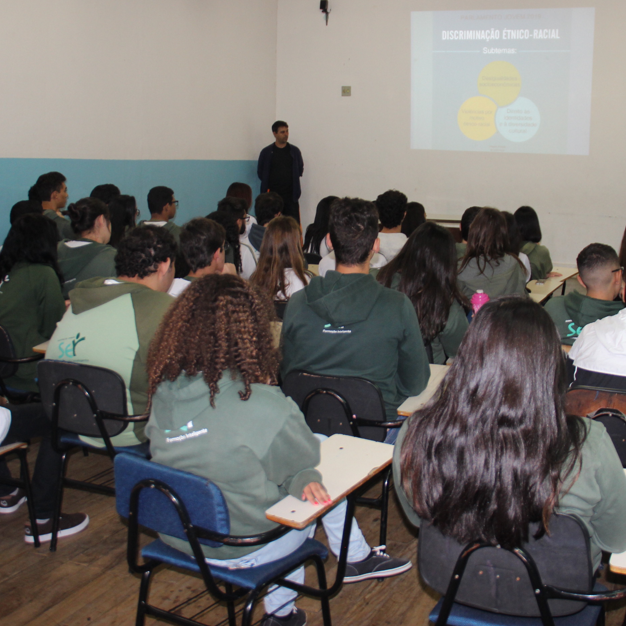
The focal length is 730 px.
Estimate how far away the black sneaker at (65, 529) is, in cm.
272.5
